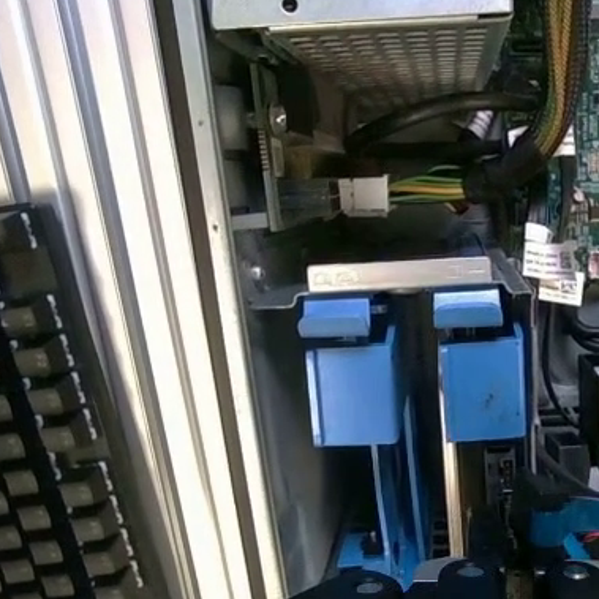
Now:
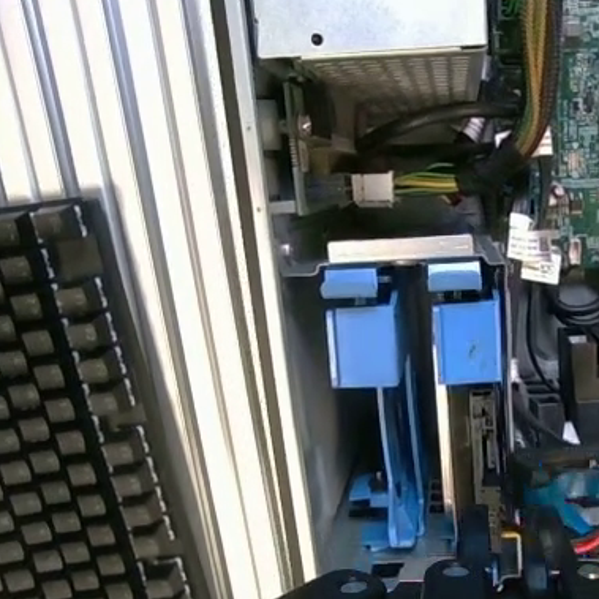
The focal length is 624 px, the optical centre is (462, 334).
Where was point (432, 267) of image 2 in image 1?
[439, 297]
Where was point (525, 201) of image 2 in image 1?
[542, 209]
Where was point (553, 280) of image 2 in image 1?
[576, 301]
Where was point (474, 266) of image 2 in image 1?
[493, 296]
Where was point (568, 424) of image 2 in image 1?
[594, 470]
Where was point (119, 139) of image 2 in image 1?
[75, 137]
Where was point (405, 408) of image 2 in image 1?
[404, 461]
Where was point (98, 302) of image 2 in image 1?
[52, 323]
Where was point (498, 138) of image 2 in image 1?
[512, 135]
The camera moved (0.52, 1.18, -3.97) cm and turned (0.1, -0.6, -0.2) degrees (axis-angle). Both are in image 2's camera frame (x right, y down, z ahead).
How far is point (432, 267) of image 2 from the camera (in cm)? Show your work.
In image 1: (439, 297)
Lens distortion: small
With the camera's turn undone = (439, 297) rotated by (-0.1, 0.6, 0.2) degrees = (446, 298)
Disparity in y = 298 - 267 = 31 px
Pixels from centre = 298 - 334 = -36 px
Depth = (focal length * move down - pixels from centre * move ahead) / disparity = (624 * 1.18 - (-36) * (-3.97)) / 31 = (736.32 - 142.92) / 31 = 593.4 / 31 = 19.1 cm
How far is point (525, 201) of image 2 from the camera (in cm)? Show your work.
In image 1: (542, 209)
Lens distortion: small
With the camera's turn undone = (542, 209) rotated by (-0.1, 0.6, 0.2) degrees = (549, 210)
Disparity in x = 549 - 525 = 24 px
Pixels from centre = 549 - 462 = 87 px
Depth = (focal length * move right - pixels from centre * move ahead) / disparity = (624 * 0.52 - 87 * (-3.97)) / 24 = (324.48 - (-345.39)) / 24 = 669.87 / 24 = 27.9 cm
